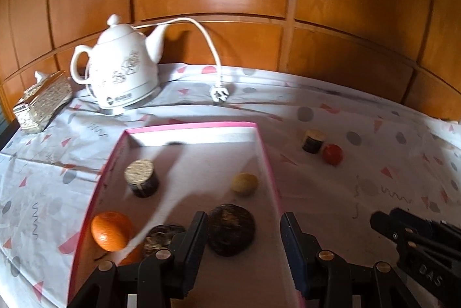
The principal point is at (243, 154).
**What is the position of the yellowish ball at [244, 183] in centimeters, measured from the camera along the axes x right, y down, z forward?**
0.1, 2.1, 20.3

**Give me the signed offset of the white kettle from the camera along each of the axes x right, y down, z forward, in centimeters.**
-22.2, -16.7, 28.5

